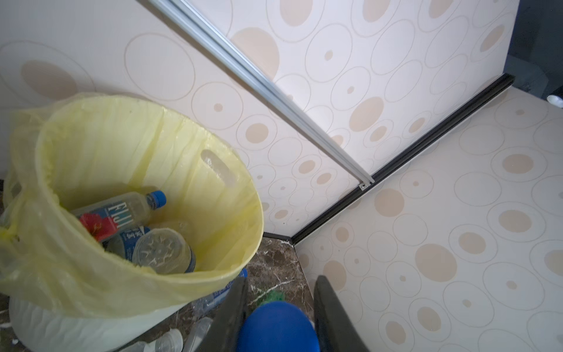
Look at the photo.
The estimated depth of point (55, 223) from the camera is 14 cm.
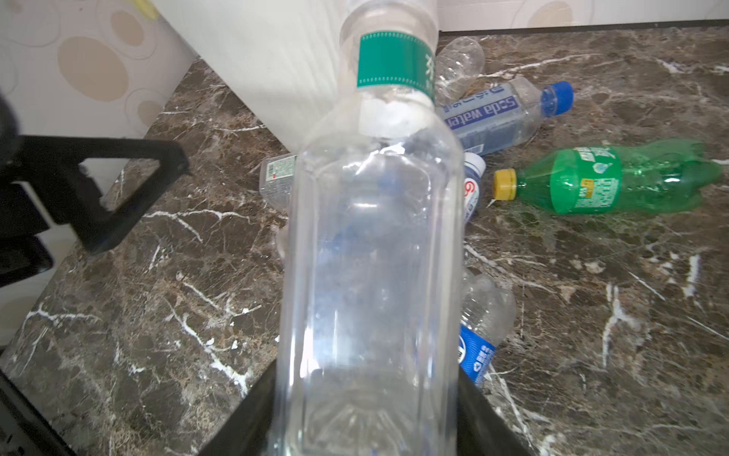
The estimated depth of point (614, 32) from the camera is 33 cm.
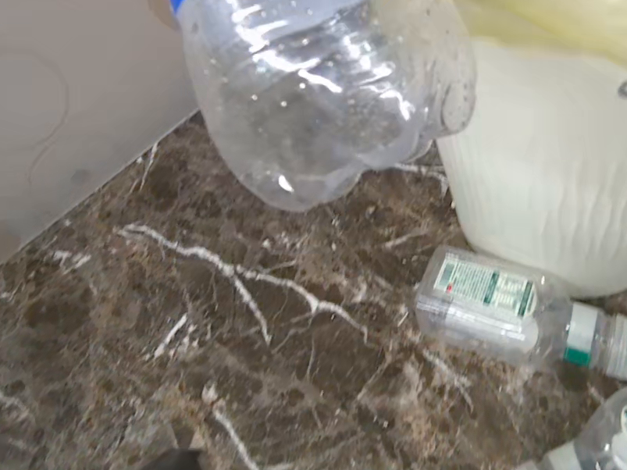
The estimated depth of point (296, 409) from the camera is 44 cm.
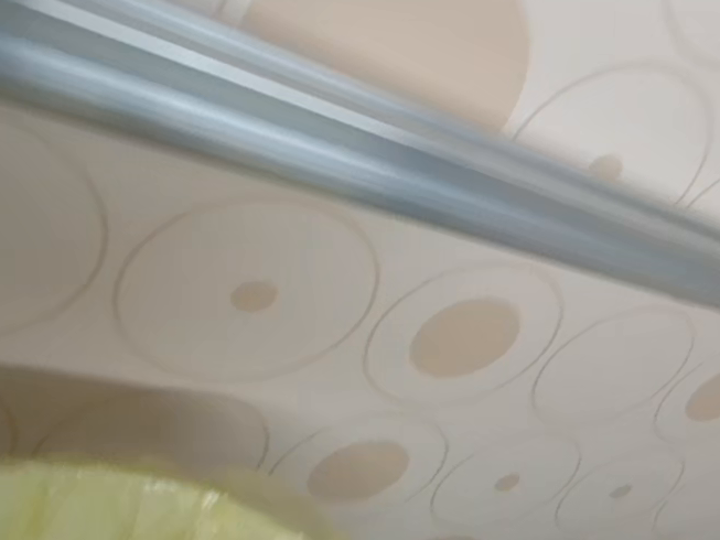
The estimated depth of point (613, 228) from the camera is 30 cm.
